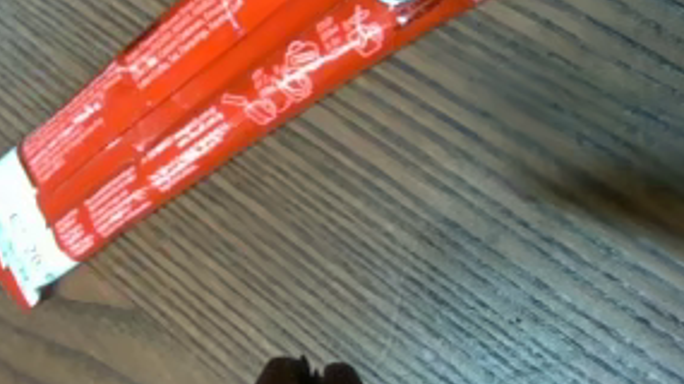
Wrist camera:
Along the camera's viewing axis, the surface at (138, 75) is 144 mm out.
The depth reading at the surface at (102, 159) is 154 mm.
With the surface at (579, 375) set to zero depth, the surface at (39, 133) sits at 35 mm.
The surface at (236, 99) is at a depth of 134 mm.
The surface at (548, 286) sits 125 mm from the camera.
